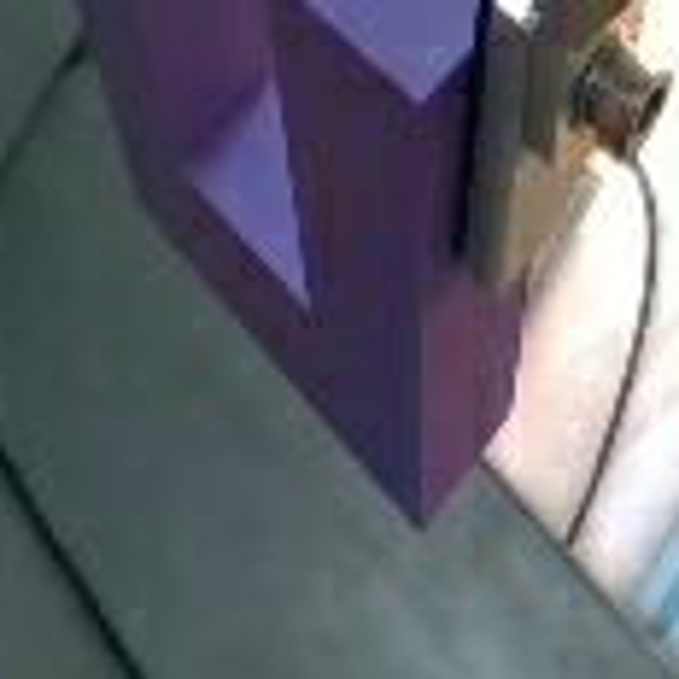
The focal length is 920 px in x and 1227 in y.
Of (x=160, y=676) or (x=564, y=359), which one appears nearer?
(x=160, y=676)

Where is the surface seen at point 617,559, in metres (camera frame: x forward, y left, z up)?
(0.655, -0.200, -0.119)

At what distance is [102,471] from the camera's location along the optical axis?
525mm

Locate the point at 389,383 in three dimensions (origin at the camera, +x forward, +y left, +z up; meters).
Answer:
(0.160, -0.009, -0.006)

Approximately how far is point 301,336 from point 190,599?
1.078 ft

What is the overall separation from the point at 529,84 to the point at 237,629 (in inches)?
15.74

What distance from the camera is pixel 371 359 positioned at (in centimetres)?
16.0

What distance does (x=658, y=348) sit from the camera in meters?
0.659

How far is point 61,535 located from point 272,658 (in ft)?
0.431

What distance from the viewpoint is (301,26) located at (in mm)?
122

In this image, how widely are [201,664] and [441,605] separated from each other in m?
0.126

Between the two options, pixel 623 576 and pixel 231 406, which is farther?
pixel 623 576

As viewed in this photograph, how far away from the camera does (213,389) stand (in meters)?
0.546

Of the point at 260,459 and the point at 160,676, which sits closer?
the point at 160,676

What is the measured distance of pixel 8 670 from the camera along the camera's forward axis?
0.431 meters

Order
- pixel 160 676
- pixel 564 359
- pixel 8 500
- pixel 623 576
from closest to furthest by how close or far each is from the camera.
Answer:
1. pixel 160 676
2. pixel 8 500
3. pixel 623 576
4. pixel 564 359

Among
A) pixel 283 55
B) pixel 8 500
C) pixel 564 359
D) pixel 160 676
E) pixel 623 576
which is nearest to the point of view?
pixel 283 55

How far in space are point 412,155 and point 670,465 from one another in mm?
582

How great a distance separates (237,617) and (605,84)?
40.6 centimetres

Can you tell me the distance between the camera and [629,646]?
46.9cm

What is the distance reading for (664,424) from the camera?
2.137ft

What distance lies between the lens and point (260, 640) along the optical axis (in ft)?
1.559

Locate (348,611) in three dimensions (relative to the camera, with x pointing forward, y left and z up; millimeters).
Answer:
(480, -5, -107)
